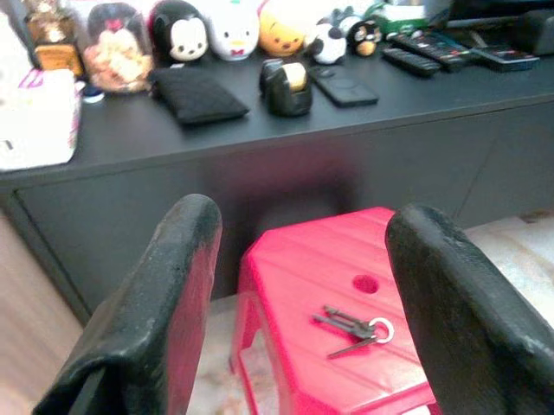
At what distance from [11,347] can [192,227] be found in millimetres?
452

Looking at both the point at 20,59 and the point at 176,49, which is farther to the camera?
the point at 176,49

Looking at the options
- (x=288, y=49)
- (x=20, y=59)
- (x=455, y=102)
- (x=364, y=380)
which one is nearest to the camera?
(x=364, y=380)

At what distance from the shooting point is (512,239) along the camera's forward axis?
3.581 ft

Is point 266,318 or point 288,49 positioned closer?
point 266,318

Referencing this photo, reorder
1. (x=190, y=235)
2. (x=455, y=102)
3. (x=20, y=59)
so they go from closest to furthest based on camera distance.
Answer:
1. (x=190, y=235)
2. (x=20, y=59)
3. (x=455, y=102)

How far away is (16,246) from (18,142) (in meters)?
0.141

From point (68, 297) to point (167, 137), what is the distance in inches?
11.82

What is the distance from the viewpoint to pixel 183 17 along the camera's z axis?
651mm

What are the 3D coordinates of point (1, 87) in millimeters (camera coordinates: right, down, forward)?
(-327, -139, 411)

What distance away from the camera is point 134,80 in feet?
1.891

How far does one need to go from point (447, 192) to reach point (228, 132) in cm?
48.3

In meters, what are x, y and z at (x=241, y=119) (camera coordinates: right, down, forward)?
(-0.058, -0.131, 0.531)

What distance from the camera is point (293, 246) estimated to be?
1.673ft

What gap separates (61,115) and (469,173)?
0.712 meters

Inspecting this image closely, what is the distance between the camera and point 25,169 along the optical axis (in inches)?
16.44

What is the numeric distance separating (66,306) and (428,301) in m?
0.613

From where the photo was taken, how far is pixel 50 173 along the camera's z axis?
0.418 metres

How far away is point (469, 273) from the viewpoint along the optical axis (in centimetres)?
6.6

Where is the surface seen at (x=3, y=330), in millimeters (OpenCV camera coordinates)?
(-306, 139, 388)

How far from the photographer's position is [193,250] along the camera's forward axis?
0.237 feet

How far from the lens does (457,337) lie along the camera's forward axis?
0.066 meters

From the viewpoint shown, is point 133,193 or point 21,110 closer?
point 21,110
